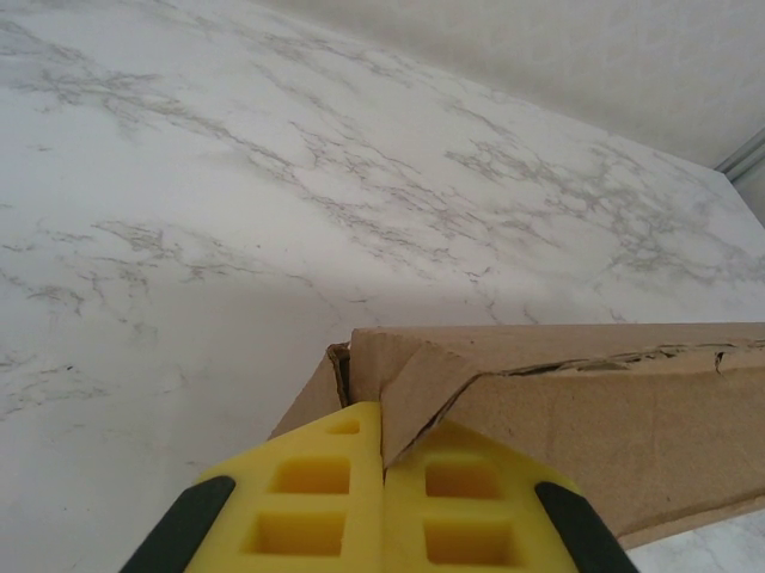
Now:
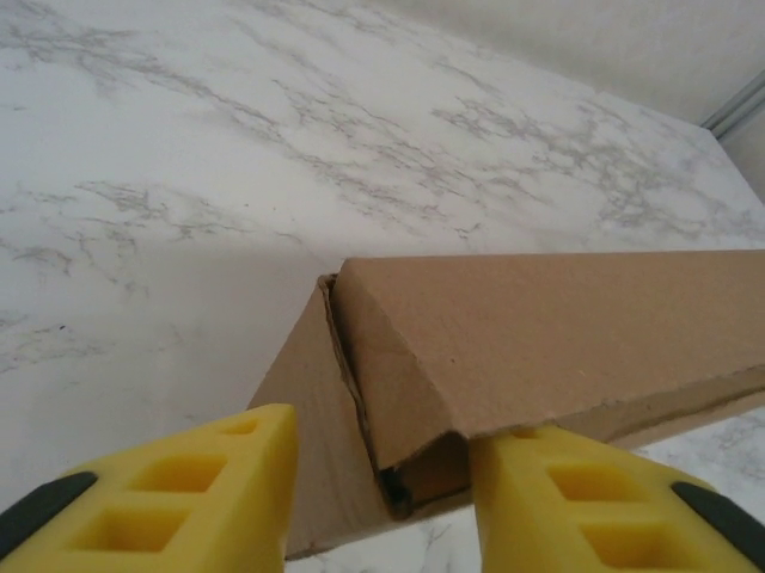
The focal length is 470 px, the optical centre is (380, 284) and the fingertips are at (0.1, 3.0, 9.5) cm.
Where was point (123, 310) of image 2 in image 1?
[131, 351]
